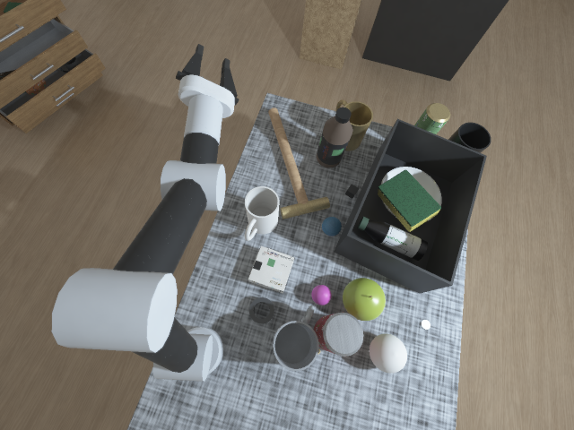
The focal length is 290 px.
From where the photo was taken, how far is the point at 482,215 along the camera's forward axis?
1.59 metres

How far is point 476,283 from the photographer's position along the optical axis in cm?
144.8

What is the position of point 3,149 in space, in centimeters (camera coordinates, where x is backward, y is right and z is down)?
(-157.2, -152.4, -35.4)

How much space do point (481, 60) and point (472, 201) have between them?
2.04m

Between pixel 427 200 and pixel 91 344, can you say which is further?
pixel 427 200

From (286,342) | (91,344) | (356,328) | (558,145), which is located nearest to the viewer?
(91,344)

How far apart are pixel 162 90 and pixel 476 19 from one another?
5.929 feet

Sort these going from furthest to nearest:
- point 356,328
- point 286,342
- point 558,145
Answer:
point 558,145 > point 286,342 > point 356,328

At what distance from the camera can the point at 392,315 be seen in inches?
23.72

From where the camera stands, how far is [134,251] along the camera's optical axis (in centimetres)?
27.0

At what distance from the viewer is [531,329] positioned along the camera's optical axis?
4.533 ft

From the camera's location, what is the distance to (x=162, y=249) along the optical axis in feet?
0.92

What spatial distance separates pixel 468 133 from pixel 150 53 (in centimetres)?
195.2

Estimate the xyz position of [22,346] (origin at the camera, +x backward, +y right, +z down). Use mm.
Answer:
(-1239, -1117, 556)

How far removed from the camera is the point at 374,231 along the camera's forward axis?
625 millimetres

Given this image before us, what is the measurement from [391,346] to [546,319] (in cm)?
140.2

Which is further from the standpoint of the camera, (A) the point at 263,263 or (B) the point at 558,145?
(B) the point at 558,145

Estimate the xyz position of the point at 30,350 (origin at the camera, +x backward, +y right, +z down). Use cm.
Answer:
(-123.5, -107.9, 57.3)

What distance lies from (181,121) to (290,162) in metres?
1.26

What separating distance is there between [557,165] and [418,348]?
1.86 m

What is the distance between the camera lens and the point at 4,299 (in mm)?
1301

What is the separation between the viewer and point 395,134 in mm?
674
